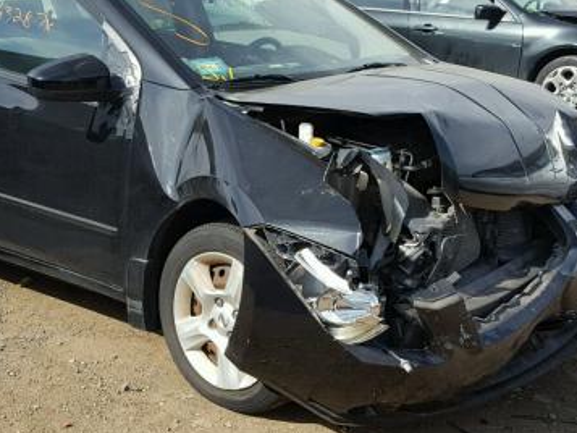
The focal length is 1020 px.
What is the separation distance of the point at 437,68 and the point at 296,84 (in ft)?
2.72

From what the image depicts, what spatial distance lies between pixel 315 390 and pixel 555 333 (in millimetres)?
1083

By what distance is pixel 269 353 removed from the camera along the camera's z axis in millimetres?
3379

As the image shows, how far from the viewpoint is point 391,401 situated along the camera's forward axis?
11.1 ft

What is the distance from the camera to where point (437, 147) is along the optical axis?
3.56 meters

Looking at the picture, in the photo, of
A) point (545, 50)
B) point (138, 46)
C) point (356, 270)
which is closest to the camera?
point (356, 270)

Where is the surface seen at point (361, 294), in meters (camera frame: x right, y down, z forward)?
(0.23, 0.25, 3.30)

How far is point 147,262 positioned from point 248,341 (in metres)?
0.70

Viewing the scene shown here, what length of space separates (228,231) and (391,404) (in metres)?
0.81

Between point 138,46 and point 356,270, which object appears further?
point 138,46

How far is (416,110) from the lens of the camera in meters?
3.59

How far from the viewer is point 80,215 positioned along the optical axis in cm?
409

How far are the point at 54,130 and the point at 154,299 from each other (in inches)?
31.5

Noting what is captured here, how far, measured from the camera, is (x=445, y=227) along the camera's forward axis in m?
3.59

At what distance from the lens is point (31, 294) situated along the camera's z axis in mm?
4884

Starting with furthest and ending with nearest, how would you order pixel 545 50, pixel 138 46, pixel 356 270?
1. pixel 545 50
2. pixel 138 46
3. pixel 356 270

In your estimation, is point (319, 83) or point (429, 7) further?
point (429, 7)

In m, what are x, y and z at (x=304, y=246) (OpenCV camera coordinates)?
(0.05, 0.10, 3.42)

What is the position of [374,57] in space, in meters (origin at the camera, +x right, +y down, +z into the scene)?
(0.39, -0.72, 4.67)

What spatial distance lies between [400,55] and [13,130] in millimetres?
1820

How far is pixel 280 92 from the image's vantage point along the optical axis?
385 cm

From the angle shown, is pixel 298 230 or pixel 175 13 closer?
pixel 298 230

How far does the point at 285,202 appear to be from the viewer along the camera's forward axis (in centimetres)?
348
